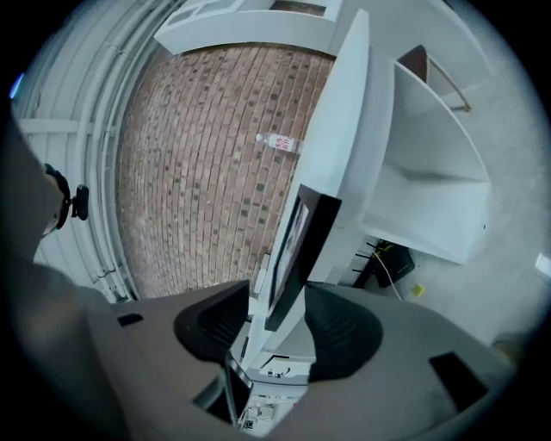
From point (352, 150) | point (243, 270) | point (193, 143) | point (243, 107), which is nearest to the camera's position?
point (352, 150)

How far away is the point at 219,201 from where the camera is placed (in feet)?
2.56

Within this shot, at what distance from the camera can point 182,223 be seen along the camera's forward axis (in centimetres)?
84.8

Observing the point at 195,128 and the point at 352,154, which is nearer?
the point at 352,154

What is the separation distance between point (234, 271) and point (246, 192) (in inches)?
23.73

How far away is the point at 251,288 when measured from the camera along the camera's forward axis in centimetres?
94.6

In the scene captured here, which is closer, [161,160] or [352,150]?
[352,150]

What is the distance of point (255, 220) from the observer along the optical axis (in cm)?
79.5

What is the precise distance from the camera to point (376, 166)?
12.9 cm

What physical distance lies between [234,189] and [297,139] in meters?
0.47

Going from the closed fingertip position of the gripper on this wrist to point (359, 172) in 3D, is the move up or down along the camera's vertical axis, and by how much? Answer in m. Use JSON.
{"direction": "up", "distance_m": 0.103}

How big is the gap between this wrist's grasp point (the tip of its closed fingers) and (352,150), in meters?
0.16

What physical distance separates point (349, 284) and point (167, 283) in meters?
1.73

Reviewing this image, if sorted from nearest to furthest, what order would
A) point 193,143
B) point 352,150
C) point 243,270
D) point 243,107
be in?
point 352,150 < point 243,107 < point 193,143 < point 243,270

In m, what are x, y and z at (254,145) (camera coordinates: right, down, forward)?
(-0.111, -0.402, 0.680)

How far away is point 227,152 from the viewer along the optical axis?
27.55 inches

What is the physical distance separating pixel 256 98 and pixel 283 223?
744 mm

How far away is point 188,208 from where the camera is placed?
81.2cm

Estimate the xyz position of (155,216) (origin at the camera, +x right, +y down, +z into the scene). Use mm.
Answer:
(-995, 3, 861)

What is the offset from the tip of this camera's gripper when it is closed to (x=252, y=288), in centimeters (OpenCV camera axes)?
(-16.2, 52.0, 83.8)

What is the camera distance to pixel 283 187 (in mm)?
728

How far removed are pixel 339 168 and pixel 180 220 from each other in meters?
1.05

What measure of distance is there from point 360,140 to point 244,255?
2.908 ft

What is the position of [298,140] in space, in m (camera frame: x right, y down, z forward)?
(0.114, -0.351, 0.544)

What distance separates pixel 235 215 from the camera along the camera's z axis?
79.7cm

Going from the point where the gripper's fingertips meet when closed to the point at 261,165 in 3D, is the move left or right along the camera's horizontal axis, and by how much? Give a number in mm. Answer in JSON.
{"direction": "left", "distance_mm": 65}

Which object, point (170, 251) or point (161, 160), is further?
point (170, 251)
